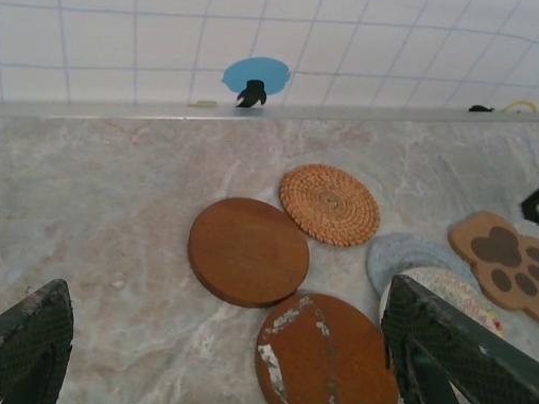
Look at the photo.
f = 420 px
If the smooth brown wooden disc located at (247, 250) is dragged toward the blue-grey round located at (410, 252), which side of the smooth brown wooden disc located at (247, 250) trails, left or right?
left
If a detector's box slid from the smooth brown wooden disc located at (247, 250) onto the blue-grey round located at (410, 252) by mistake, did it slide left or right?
right
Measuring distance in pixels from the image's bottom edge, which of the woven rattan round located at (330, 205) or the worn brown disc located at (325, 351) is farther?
the woven rattan round
